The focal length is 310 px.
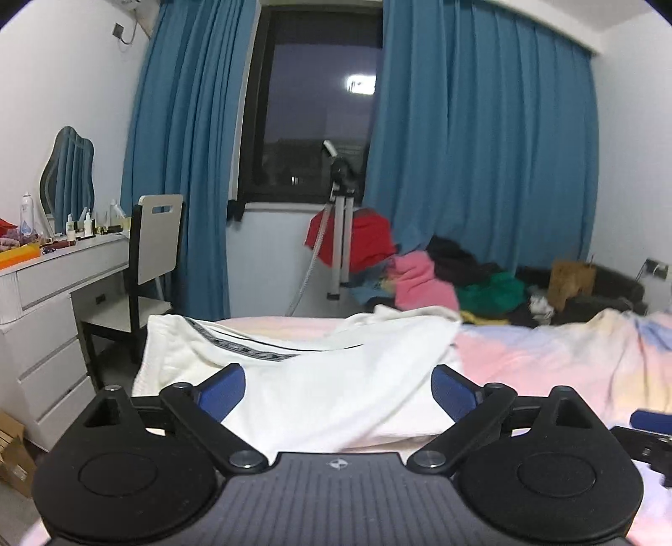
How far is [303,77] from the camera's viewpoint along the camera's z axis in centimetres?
175.0

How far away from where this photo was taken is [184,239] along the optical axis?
186.8 centimetres

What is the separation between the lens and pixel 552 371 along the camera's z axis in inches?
21.91

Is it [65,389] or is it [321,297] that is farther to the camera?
[321,297]

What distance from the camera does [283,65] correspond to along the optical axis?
1726 mm

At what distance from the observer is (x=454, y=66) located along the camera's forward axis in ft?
4.657

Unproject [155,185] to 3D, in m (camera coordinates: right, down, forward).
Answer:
(-1.149, -0.713, 1.794)

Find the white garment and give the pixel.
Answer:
[328,378]

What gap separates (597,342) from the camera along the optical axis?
640 millimetres

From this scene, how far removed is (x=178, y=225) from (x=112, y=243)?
35.2 centimetres

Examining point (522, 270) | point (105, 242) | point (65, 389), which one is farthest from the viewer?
point (522, 270)

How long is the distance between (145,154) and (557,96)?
2824mm

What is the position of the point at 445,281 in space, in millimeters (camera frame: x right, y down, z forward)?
(608, -63, 1567)

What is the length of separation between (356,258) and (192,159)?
1205mm

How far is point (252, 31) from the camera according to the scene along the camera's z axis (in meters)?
1.547

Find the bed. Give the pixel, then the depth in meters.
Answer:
(546, 357), 0.608 meters

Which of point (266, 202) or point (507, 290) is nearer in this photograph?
point (507, 290)

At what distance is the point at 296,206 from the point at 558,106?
194.2 cm

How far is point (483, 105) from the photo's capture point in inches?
58.41
